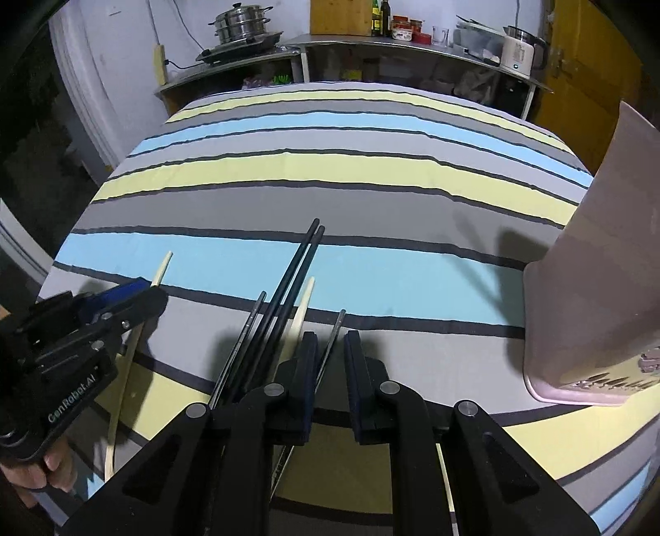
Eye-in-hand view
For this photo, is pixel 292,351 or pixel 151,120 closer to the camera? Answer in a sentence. Between pixel 292,351 and pixel 151,120, the one that comes first in depth is pixel 292,351.
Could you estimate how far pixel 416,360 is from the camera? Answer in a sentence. From the viewpoint of this photo, pixel 416,360 is 11.8 cm away.
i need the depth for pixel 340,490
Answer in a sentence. Pixel 340,490 appears at a camera distance of 8.8 cm.
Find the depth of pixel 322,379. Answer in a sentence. Pixel 322,379 lies at roughly 11.7 cm from the camera.
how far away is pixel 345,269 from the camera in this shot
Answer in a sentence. The distance between the lens and pixel 345,269 is 14.8 cm.
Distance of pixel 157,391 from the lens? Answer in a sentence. From the viewpoint of this photo, pixel 157,391 is 11.5 cm away.
